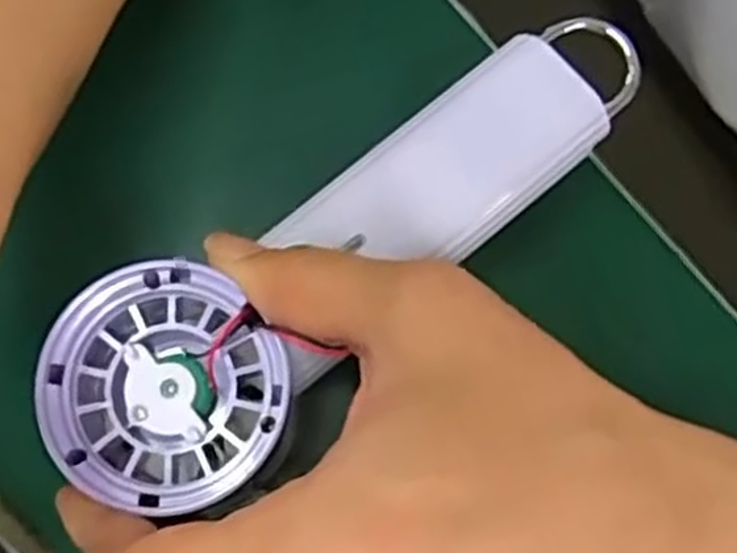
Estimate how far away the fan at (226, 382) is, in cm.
24.5
